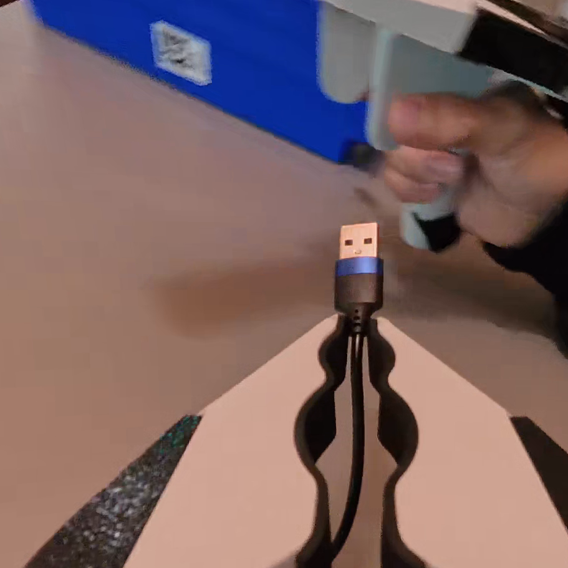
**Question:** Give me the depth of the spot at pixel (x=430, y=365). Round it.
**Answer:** about 11 centimeters

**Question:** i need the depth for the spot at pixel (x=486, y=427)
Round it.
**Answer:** about 9 centimeters

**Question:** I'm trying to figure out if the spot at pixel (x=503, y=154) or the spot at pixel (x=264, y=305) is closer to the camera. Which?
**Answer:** the spot at pixel (x=503, y=154)

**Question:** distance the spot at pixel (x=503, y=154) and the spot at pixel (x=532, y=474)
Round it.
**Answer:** about 19 centimeters

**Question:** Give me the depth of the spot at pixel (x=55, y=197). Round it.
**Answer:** about 33 centimeters

